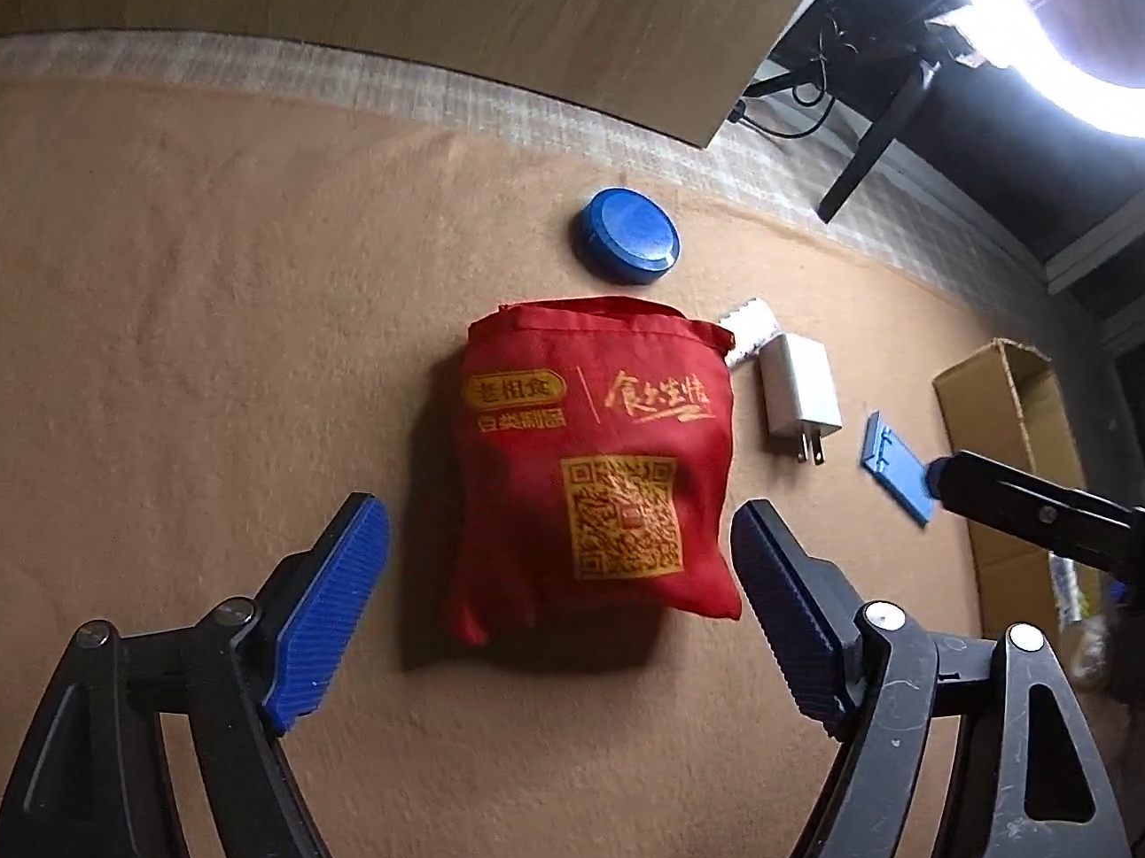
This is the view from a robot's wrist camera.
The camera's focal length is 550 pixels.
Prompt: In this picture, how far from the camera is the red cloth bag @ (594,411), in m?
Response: approximately 0.161 m

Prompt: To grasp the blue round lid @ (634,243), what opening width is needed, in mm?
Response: approximately 48 mm

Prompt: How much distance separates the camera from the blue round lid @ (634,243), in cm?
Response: approximately 24.7 cm

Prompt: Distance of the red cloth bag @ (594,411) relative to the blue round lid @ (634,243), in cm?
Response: approximately 11.2 cm

